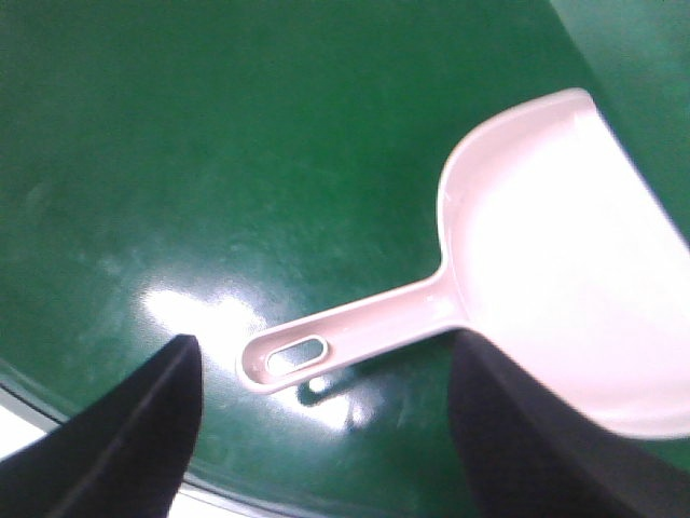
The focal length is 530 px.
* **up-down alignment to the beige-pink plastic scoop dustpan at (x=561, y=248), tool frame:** down by 7.0 cm
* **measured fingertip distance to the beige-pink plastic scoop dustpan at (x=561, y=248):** 28.8 cm
